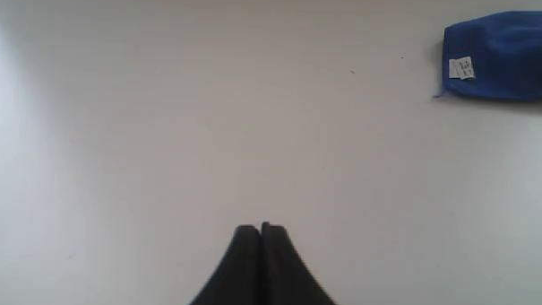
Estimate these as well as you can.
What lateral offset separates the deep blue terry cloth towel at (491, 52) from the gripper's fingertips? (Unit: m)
right 0.199
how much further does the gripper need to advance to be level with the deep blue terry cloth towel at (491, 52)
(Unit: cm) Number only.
27.7
